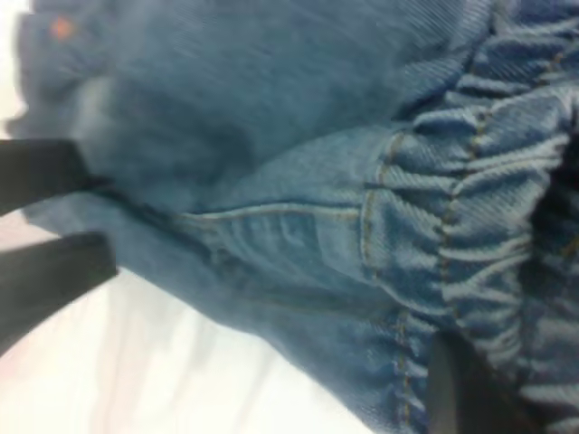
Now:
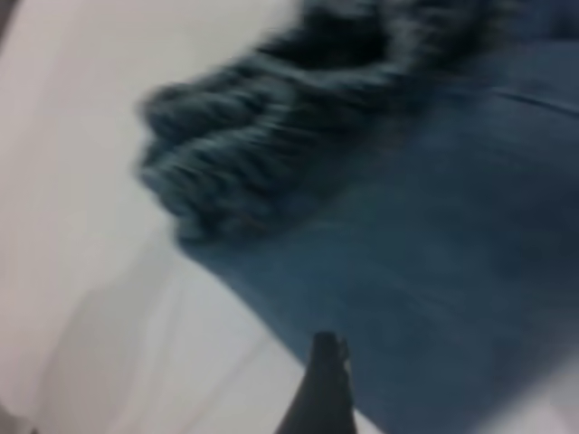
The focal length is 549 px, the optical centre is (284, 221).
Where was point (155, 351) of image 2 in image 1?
out of view
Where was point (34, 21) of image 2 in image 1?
out of view
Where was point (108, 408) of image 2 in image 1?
out of view
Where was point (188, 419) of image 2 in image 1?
out of view
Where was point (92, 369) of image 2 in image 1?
out of view
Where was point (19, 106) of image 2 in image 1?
out of view
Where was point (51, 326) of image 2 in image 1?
out of view
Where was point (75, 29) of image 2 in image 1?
out of view
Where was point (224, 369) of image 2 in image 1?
out of view
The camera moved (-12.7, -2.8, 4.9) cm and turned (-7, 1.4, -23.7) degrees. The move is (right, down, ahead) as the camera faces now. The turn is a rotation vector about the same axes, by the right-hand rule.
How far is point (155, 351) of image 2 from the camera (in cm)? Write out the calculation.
Match in image 1: out of view, so can't triangulate
Depth by eye: about 40.6 cm
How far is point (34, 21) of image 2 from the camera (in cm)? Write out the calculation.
Match in image 1: out of view, so can't triangulate
Depth by eye: about 69.0 cm
